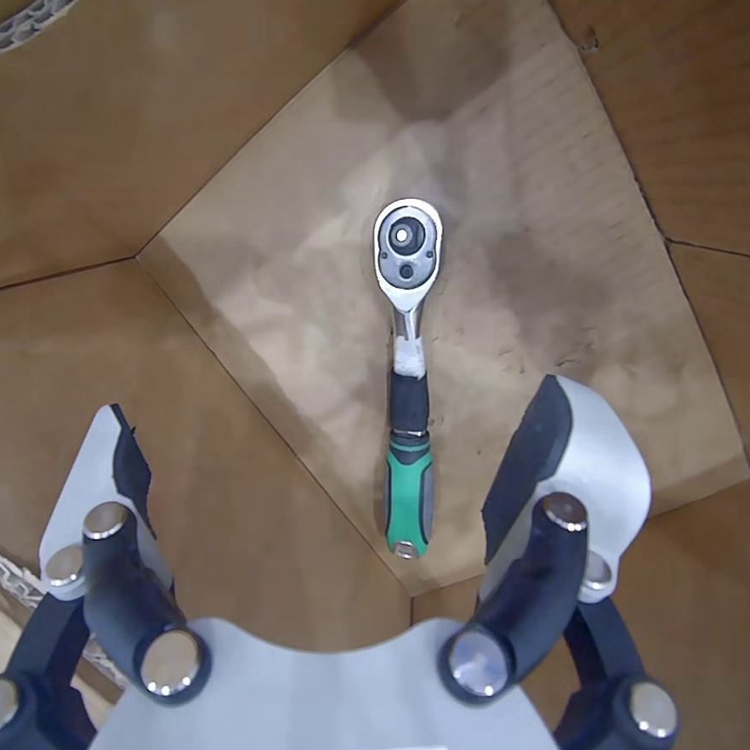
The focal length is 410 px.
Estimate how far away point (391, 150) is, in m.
0.18
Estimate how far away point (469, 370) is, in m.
0.22
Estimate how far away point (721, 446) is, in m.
0.21
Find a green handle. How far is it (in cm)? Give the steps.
Location: (407, 496)
Edges: (384, 495), (433, 495)
Size in pixels = 433 − 384 = 49 px
True size ≈ 2.8 cm
Distance = focal length × true size / size in pixels = 410 × 2.8 / 49 = 23.4 cm
